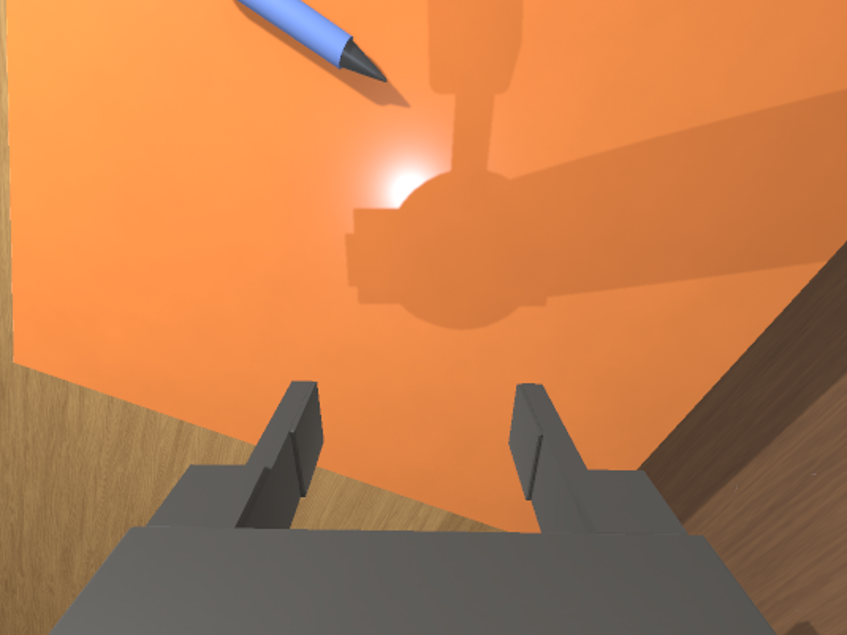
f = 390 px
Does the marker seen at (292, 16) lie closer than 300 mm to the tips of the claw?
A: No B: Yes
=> B
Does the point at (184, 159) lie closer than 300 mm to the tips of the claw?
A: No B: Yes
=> B
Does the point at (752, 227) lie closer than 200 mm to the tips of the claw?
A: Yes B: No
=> B
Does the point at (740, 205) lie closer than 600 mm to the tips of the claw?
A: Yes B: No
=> A
